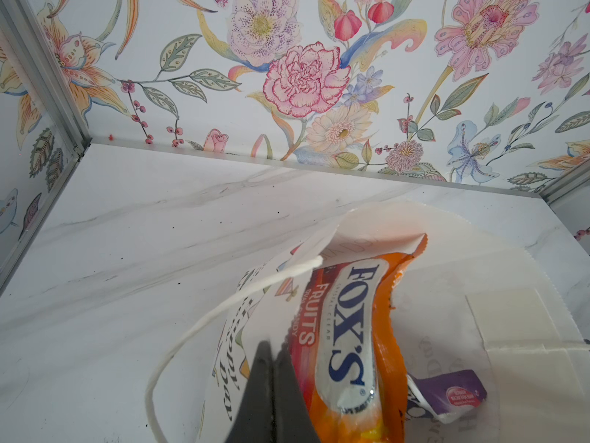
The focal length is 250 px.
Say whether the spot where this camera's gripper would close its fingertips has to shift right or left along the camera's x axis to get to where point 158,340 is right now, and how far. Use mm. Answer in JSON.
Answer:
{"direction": "left", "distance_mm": 172}

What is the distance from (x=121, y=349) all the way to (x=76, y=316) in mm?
74

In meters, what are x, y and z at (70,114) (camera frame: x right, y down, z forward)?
(-0.421, -0.188, 0.422)

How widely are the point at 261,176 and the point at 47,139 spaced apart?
0.39 meters

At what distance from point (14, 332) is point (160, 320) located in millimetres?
168

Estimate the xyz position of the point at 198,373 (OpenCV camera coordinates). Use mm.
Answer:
(-123, 180, 307)

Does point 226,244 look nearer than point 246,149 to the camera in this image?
Yes

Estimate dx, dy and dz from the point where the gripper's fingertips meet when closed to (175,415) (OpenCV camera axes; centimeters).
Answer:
(-13.1, 16.2, 18.5)

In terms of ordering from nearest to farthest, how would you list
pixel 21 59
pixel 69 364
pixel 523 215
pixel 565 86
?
pixel 69 364 < pixel 21 59 < pixel 565 86 < pixel 523 215

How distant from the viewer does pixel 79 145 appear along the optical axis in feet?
1.51

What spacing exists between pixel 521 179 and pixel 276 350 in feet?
3.01

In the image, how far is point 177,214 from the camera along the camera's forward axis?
41.9cm

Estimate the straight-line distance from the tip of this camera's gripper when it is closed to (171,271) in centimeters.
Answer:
32.5

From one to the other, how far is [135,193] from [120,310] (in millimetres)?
195

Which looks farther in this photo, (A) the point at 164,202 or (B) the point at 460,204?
(B) the point at 460,204

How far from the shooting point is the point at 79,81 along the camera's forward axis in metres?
0.40

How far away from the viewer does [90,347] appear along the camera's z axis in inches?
11.41

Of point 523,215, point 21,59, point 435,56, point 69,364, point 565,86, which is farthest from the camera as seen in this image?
point 523,215

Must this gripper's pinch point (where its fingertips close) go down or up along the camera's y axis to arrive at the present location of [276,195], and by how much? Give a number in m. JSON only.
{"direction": "up", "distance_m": 0.099}

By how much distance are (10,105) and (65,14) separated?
0.15 meters

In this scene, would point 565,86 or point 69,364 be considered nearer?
point 69,364

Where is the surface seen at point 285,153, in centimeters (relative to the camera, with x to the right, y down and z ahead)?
(-2.4, -14.7, 56.7)

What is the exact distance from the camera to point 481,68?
48.7 cm

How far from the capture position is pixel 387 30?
412 mm

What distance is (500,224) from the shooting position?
0.62 metres

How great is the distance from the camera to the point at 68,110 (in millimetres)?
414

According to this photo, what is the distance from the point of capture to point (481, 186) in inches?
29.07
